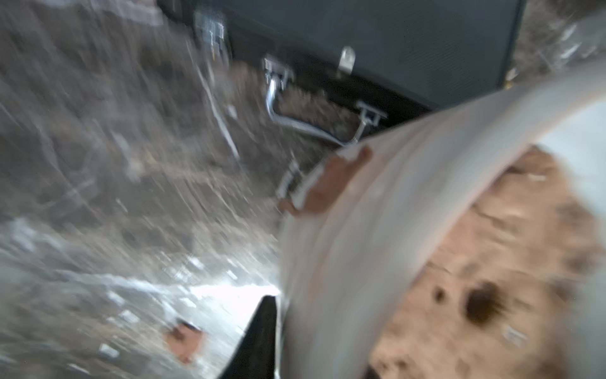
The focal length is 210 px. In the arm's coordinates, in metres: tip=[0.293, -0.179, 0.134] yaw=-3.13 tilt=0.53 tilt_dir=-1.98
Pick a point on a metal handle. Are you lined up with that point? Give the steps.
Metal handle: at (295, 121)
Where the gripper would land: (269, 239)
Offset right in the image: about 0.025 m
Offset up in the image: about 0.111 m
Image right, in the arm's axes = (cos(yaw), sin(yaw)) = (cos(-3.13), sin(-3.13)) = (-1.000, -0.012)
Image up, in the arm's axes = (-sin(yaw), cos(yaw)) = (0.012, -1.000)
Move = offset right * image right + offset up * image up = 0.025 * (-1.000, -0.012) + 0.111 * (0.012, -1.000) = (-0.024, -0.111) m
Goal = tip + move = (0.293, -0.179) + (-0.024, -0.111) = (0.269, -0.290) m
Length of the move = sqrt((-0.024)^2 + (-0.111)^2) = 0.114 m
Lined up (within 0.02 m)? 0.114 >= 0.02, so no
